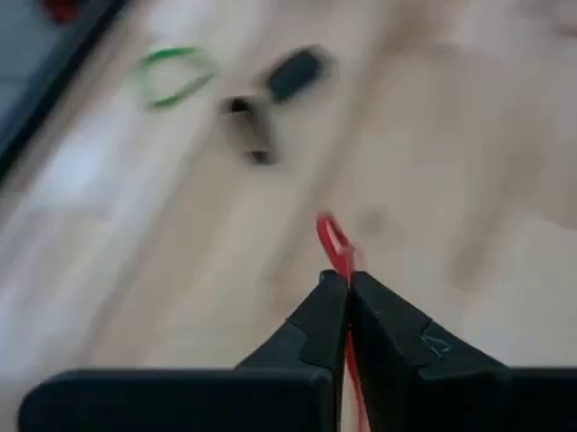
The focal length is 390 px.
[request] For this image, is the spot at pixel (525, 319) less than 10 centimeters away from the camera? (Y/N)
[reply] N
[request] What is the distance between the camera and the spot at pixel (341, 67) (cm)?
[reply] Around 30.0 centimeters
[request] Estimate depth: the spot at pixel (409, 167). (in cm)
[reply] Around 26.7 centimeters
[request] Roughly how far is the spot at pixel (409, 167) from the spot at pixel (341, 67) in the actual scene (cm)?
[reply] Around 9.8 centimeters
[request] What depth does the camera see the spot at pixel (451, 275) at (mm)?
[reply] Around 240 millimeters
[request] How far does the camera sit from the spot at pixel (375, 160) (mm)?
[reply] Around 273 millimeters
